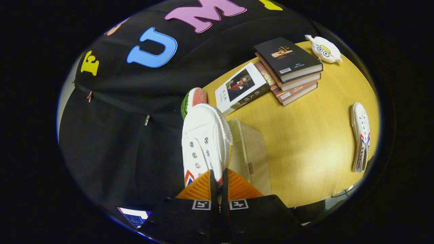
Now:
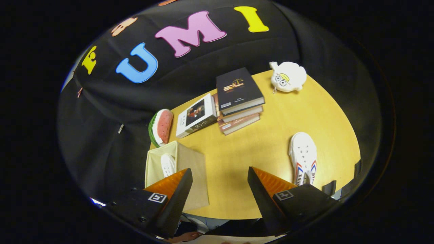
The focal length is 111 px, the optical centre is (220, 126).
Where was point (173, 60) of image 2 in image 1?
[194, 36]
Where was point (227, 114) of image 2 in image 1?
[286, 80]
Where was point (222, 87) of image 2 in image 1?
[268, 54]
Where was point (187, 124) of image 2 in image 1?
[231, 98]
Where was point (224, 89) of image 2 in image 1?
[273, 56]
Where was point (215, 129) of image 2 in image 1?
[268, 101]
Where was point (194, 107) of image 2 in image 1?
[235, 79]
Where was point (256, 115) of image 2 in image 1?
[314, 83]
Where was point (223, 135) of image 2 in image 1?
[281, 106]
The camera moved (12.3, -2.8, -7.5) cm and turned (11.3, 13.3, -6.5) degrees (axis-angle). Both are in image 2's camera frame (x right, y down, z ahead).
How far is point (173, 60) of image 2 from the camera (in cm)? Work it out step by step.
Same point in image 1: (194, 36)
Lens distortion: too large to triangulate
Estimated depth ≈ 57.4 cm
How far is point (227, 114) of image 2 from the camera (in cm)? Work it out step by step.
Same point in image 1: (286, 80)
Lens distortion: too large to triangulate
Estimated depth ≈ 41.5 cm
